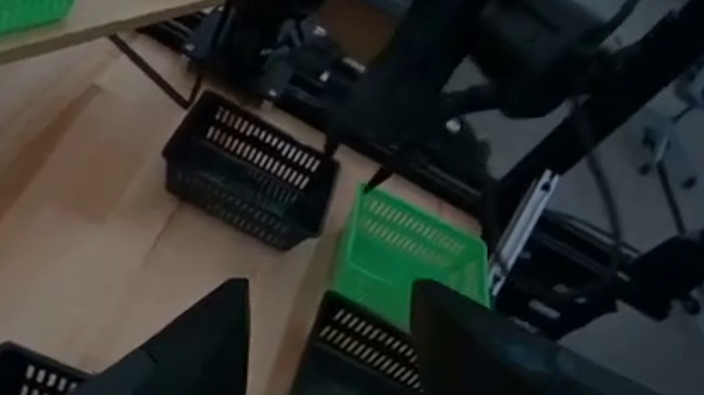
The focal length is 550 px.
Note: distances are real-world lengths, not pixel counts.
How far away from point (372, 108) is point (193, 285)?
0.680 feet

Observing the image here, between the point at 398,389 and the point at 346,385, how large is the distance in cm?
5.2

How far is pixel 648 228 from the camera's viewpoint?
3.06 meters

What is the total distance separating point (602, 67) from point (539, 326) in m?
0.39

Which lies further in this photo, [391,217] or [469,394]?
[391,217]

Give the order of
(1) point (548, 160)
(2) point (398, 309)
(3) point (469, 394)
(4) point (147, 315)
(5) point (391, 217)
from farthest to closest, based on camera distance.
(1) point (548, 160), (5) point (391, 217), (2) point (398, 309), (4) point (147, 315), (3) point (469, 394)

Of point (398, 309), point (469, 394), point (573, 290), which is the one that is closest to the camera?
point (469, 394)

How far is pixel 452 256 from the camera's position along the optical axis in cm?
60.4

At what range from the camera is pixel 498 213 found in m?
0.71

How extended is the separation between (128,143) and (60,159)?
0.07 metres

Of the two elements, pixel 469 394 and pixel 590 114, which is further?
pixel 590 114

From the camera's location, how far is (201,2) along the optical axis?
0.46 metres

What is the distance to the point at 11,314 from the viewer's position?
36.1cm

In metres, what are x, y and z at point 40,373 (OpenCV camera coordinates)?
(-0.191, 0.108, 0.314)

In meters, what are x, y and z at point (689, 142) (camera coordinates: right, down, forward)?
(2.143, -0.351, 3.800)

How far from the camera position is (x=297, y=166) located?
1.882 ft

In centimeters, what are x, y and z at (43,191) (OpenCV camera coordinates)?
(-25.7, -0.5, 43.3)

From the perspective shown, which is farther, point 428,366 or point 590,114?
point 590,114

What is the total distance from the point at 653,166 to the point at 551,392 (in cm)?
403.4

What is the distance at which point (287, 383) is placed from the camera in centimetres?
44.2

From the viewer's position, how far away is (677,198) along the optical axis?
3.58 metres

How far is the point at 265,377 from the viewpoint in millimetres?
436

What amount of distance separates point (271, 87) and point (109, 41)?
0.611 ft
